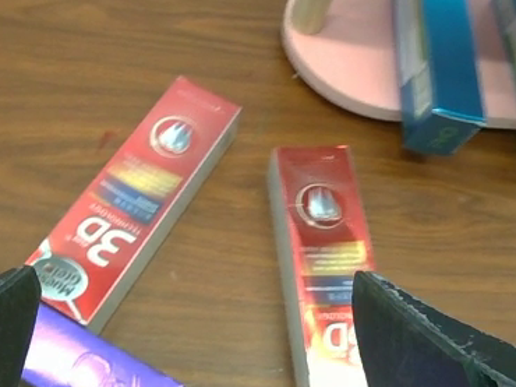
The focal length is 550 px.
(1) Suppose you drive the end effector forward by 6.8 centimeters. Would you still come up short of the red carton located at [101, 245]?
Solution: Yes
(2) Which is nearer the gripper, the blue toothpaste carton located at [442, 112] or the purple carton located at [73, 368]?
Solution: the purple carton
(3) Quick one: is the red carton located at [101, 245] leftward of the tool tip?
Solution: Yes
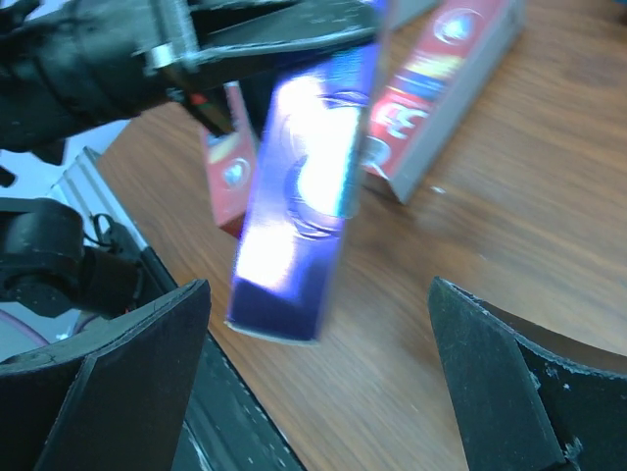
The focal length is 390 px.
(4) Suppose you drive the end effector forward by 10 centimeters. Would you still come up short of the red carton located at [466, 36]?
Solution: Yes
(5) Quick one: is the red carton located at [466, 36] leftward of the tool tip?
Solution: No
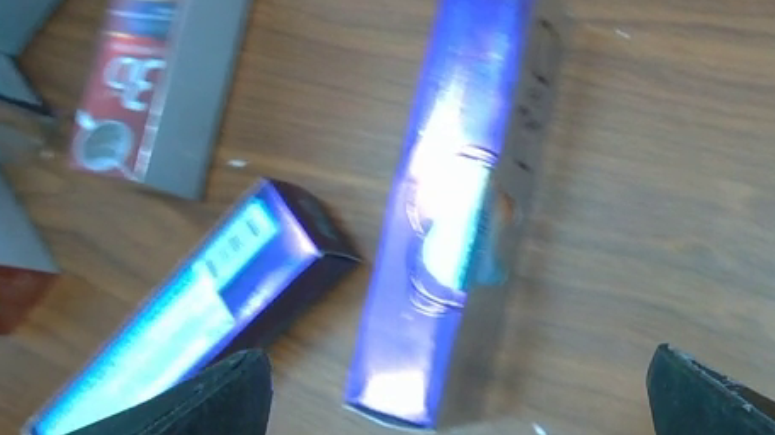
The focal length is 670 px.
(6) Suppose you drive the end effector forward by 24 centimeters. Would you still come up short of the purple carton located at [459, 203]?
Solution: No
